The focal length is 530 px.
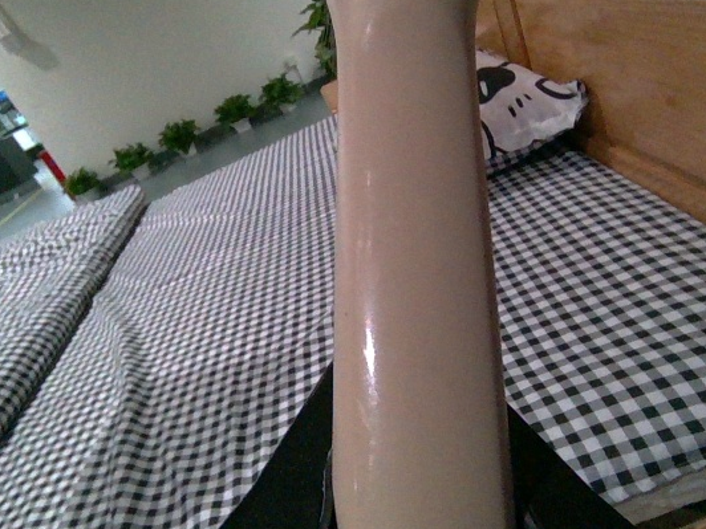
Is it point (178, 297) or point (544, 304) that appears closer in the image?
point (544, 304)

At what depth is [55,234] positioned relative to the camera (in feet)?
5.146

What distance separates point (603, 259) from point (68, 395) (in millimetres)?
833

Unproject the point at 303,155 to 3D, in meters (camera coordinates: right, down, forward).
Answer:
(-0.135, -0.296, 1.430)

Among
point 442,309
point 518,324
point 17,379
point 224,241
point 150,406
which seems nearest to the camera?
point 442,309

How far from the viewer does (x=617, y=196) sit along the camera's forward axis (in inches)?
27.24

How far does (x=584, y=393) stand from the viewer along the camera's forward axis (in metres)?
0.469

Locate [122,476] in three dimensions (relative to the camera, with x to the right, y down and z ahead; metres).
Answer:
(-0.271, 0.250, 0.622)

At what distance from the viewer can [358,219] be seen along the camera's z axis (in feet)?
0.261

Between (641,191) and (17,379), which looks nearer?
(641,191)

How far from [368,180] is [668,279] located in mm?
558

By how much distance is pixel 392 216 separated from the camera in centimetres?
7.7

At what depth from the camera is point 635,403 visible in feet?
1.459

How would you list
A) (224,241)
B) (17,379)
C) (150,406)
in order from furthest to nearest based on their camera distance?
1. (224,241)
2. (17,379)
3. (150,406)

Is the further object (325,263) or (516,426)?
(325,263)

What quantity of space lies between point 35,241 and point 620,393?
1618 millimetres

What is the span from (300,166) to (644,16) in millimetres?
919

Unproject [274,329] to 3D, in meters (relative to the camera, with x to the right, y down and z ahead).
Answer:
(-0.116, 0.096, 0.781)

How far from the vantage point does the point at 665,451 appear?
0.410 meters

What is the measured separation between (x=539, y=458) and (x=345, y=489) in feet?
0.101

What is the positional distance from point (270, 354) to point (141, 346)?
0.987ft

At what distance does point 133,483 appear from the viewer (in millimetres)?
612

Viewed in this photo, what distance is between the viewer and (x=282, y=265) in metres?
0.938
